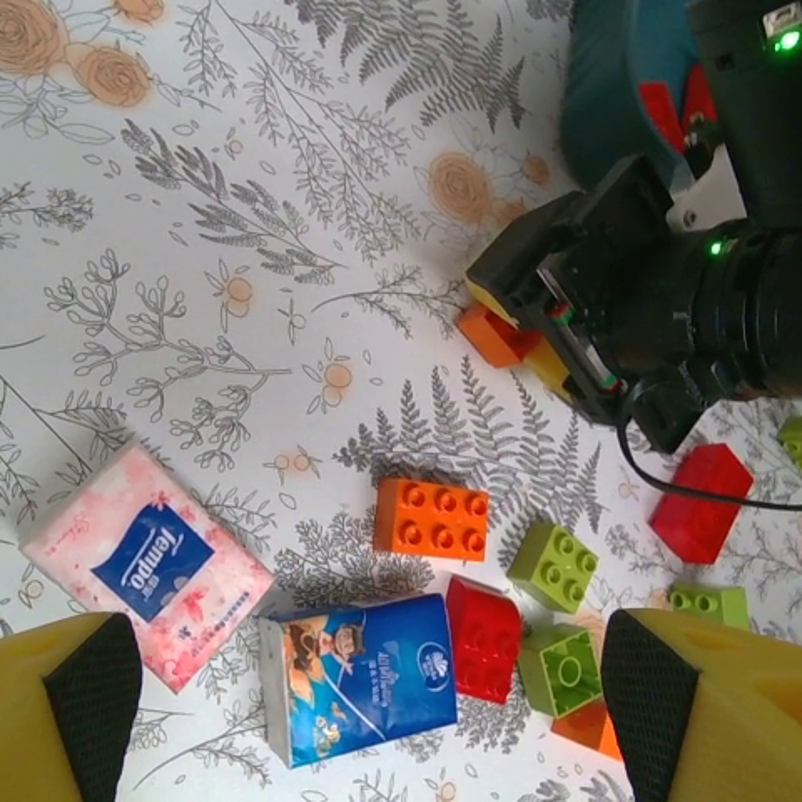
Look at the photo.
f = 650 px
Q1. How far does the blue printed packet at (356, 670) extend at its longest? (Unit: millimetres) Tell me briefly.
A1. Approximately 78 mm.

Q2. Set the gripper width for the blue printed packet at (356, 670): how wide is it? (Unit: millimetres) Tell me briefly.
A2. roughly 52 mm

Q3. What's the distance from my viewpoint to the pink tissue packet at (144, 560)? (Unit: millimetres) Tell me briefly.
A3. The camera is 224 mm from the pink tissue packet at (144, 560).

